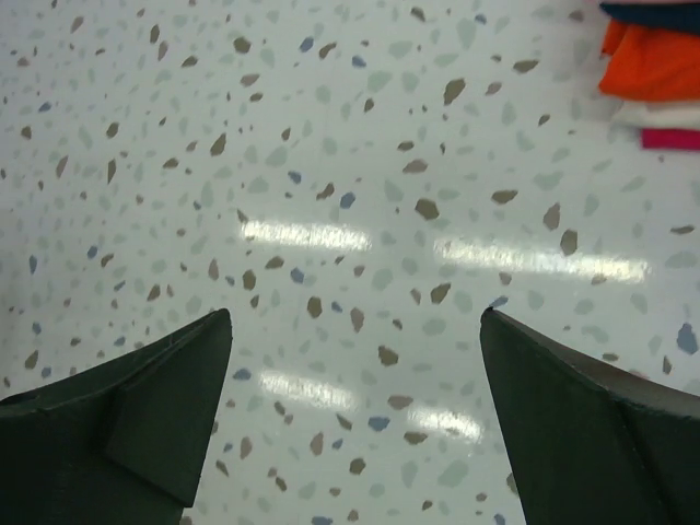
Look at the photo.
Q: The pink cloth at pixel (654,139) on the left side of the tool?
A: no
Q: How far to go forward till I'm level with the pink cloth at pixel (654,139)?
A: Around 185 mm forward.
